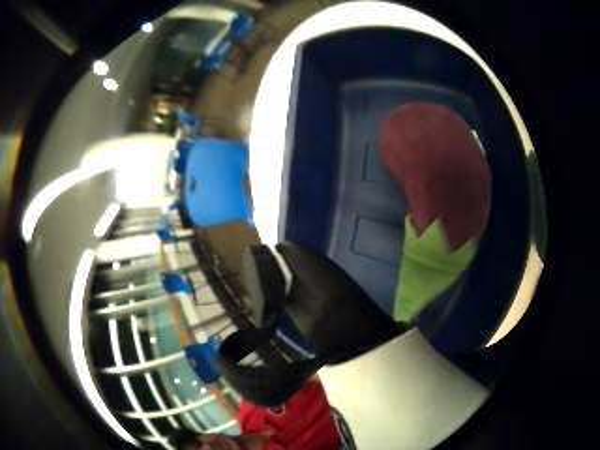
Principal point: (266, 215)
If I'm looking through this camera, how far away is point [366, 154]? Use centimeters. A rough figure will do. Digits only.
17
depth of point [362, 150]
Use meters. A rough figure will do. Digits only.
0.17
